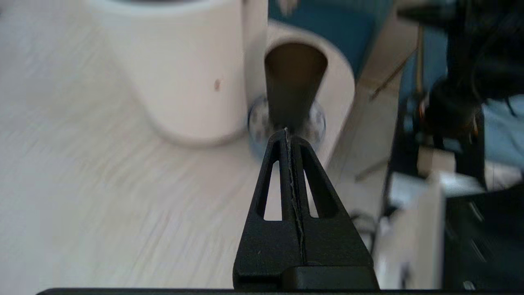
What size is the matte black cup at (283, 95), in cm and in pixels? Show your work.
True size ≈ 11.7 cm
Edge pixels: (273, 124), (302, 43)
Size in the image = √((302 − 273)² + (124 − 43)²) = 86 px
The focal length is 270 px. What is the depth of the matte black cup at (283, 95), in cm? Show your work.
Distance = focal length × true size ÷ size in the image = 270 × 11.7 ÷ 86 = 36.7 cm
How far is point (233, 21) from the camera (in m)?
0.281
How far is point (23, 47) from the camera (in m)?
0.569
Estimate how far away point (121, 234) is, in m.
0.373
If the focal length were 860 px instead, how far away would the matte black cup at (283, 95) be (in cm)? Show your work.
Distance = focal length × true size ÷ size in the image = 860 × 11.7 ÷ 86 = 117.0 cm
